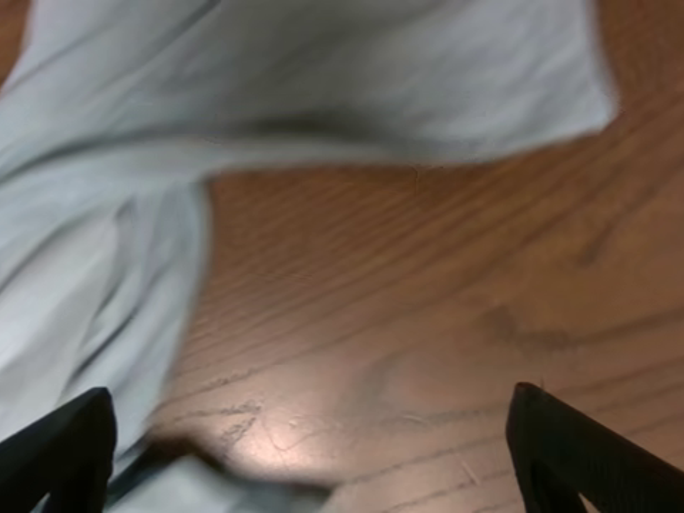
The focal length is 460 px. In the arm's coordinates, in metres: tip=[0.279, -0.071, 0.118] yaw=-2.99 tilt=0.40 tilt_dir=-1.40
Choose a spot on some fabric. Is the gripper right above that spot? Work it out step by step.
Fabric: pixel (32, 250)
Going straight down, the gripper lands at: (311, 319)
Offset right in the image: about -0.139 m
Offset up in the image: about 0.033 m
Image right, in the arm's axes = (cos(yaw), sin(yaw)) = (cos(-2.99), sin(-2.99)) = (-0.989, -0.151)
Image up, in the arm's axes = (-sin(yaw), cos(yaw)) = (0.151, -0.989)
Move = offset right * image right + offset up * image up = -0.139 * (-0.989, -0.151) + 0.033 * (0.151, -0.989) = (0.142, -0.012) m
New position = tip + move = (0.279, -0.071) + (0.142, -0.012) = (0.421, -0.083) m
Distance to move = sqrt(0.142^2 + (-0.012)^2) = 0.143 m
Lined up (within 0.02 m)? 0.143 >= 0.02, so no
